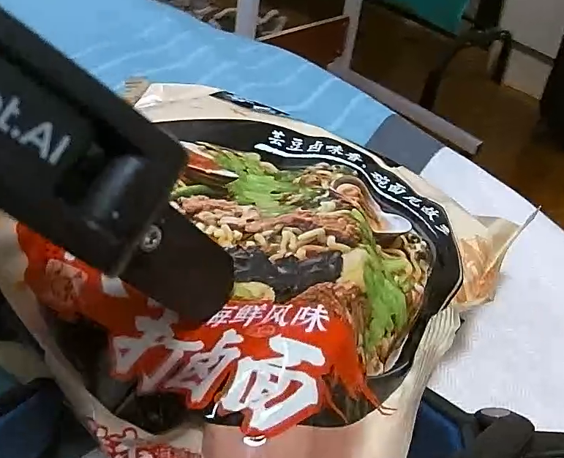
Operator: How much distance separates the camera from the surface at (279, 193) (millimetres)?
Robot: 160
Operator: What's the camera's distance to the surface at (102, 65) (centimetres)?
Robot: 29.9
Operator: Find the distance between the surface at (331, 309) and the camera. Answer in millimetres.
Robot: 121
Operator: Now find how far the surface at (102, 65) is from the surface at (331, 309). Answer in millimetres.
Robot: 240
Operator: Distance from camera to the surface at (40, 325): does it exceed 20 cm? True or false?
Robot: False.
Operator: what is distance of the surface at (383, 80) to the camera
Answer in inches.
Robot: 48.0
